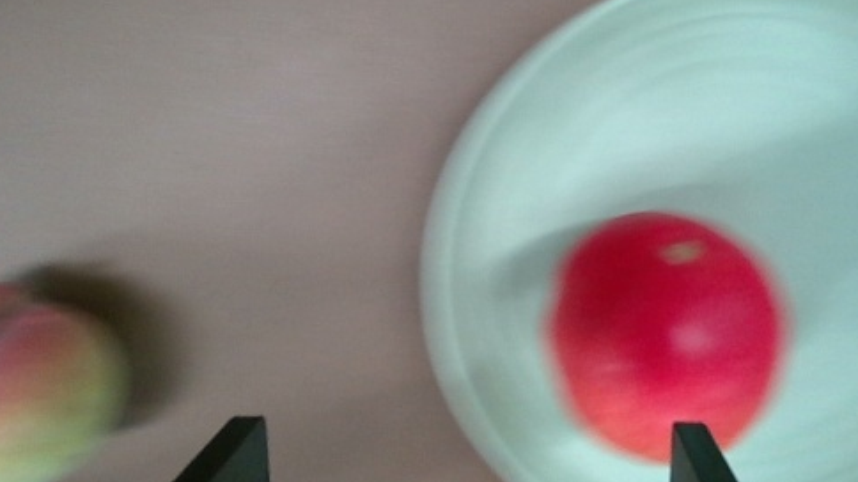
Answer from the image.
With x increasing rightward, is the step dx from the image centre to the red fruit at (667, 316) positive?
Yes
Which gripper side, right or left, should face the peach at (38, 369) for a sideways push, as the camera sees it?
Left
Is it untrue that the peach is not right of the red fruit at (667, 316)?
No
